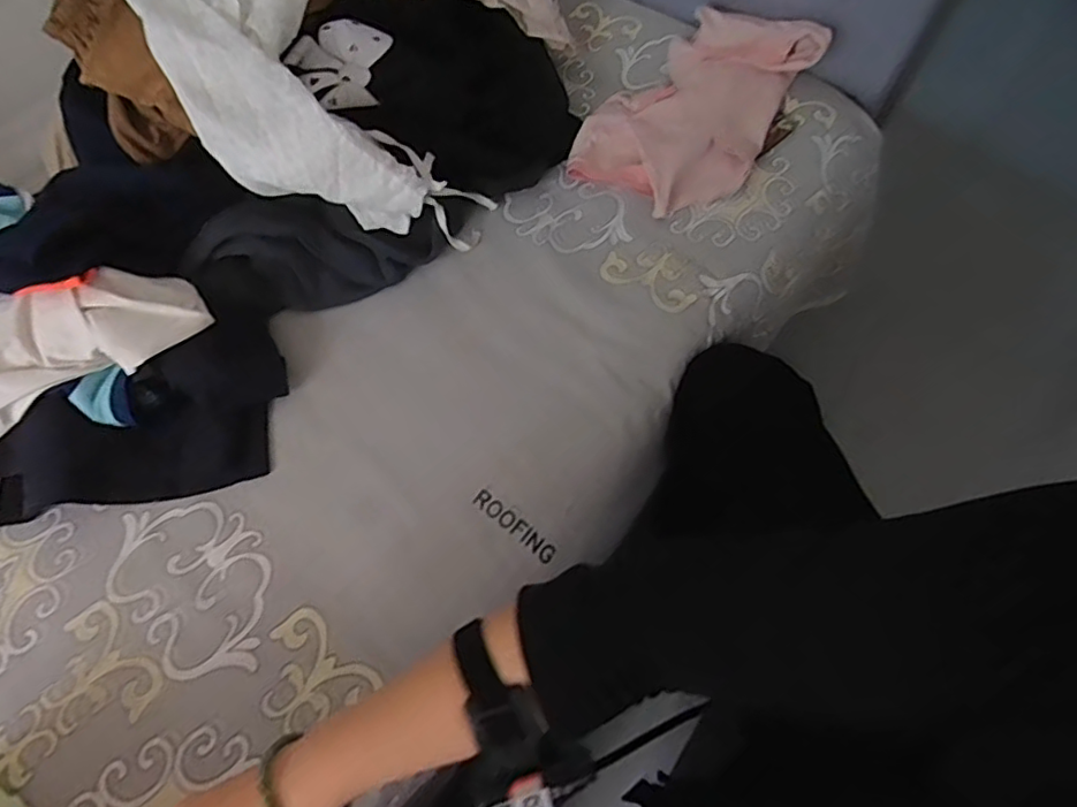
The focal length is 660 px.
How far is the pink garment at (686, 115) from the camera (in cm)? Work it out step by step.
Edge pixels: (780, 19), (656, 218)
Real size ≈ 27.2 cm
Size in pixels = sqrt((780 - 656)^2 + (218 - 19)^2) = 234 px
Distance from the camera = focal length * real size / size in pixels = 660 * 27.2 / 234 = 76.7 cm
